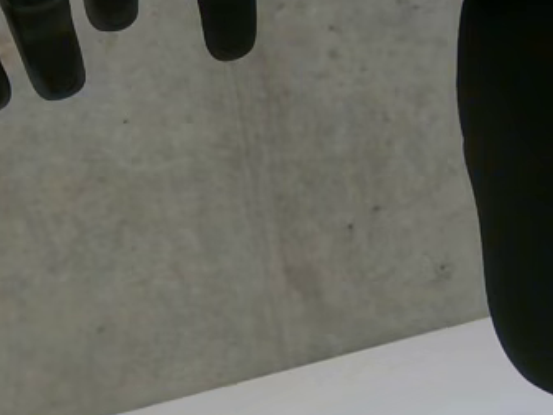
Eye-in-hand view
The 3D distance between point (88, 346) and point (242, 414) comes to 188 mm.
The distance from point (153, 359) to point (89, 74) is 319 mm.
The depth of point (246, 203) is 737 mm.
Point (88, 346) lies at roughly 694 mm from the camera.
